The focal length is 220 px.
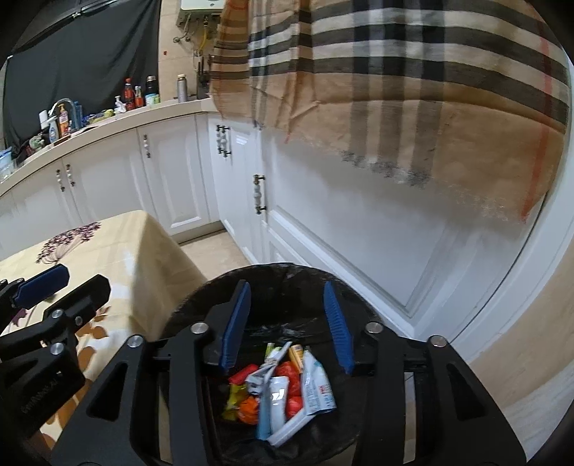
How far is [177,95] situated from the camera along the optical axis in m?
1.131

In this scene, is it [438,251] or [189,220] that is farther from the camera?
[189,220]

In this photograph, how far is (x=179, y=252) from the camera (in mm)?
384

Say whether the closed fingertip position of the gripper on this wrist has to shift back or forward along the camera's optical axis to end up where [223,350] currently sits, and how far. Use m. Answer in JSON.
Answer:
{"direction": "back", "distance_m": 0.063}

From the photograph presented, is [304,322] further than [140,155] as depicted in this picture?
No

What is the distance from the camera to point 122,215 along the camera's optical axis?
303 mm

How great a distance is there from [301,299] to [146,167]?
0.980 meters

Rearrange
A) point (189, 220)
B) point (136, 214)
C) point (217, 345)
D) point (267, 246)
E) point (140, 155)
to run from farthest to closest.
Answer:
point (189, 220) > point (140, 155) > point (267, 246) > point (136, 214) > point (217, 345)

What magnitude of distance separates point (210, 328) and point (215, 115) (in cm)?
92.9

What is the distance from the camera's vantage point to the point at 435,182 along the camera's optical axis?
173 mm

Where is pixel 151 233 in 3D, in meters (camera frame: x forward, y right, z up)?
(0.290, -0.207, -0.004)

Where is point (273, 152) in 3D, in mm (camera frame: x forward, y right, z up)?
(495, -35, 184)

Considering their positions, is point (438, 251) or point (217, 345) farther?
point (438, 251)

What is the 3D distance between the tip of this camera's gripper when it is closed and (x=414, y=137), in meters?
0.176

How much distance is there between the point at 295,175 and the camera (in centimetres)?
44.5

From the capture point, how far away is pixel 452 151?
0.145 meters

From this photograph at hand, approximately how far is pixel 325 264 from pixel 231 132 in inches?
21.29

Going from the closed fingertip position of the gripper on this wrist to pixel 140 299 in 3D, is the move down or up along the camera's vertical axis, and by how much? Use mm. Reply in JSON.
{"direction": "down", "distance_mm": 36}

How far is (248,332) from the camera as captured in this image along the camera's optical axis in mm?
329

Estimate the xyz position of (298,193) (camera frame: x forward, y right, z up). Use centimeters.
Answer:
(46.1, 2.1, 8.0)

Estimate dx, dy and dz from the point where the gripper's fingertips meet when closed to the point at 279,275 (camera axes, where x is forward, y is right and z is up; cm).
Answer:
(19.2, -1.4, -2.9)

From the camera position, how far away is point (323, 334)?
0.295 m

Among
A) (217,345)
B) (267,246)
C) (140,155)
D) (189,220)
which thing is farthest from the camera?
(189,220)

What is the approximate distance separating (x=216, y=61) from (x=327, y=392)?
0.629 m

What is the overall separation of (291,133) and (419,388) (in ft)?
1.026

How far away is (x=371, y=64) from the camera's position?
0.163 metres

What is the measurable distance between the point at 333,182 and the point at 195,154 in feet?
2.894
